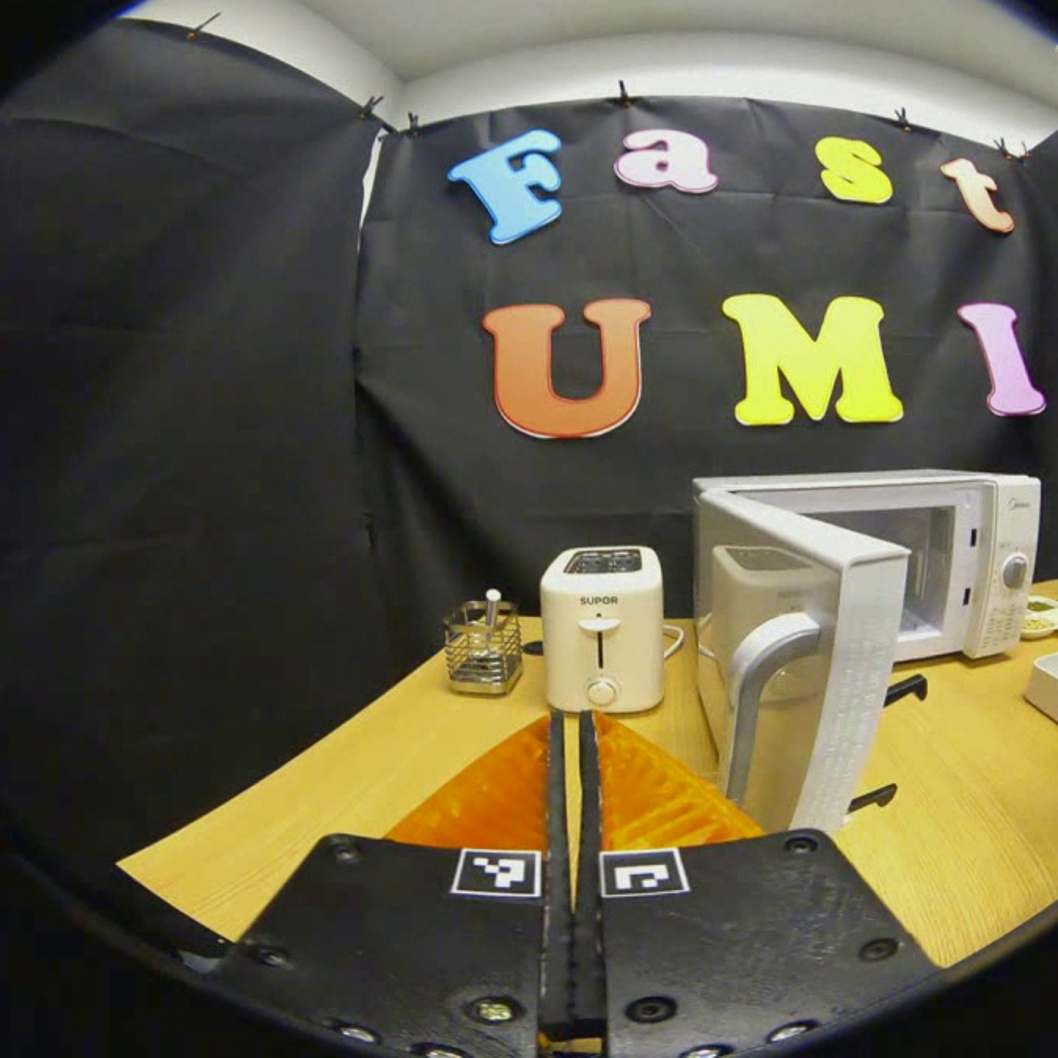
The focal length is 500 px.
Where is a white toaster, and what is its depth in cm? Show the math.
Pixel: (605, 581)
Endpoints: (542, 628), (663, 628)
Size in the image = 663 - 542 = 121 px
Actual size ≈ 11.5 cm
Distance = focal length × actual size / size in the image = 500 × 11.5 / 121 = 47.5 cm
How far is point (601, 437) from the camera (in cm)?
86.9
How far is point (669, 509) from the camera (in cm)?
85.7
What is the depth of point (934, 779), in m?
0.26
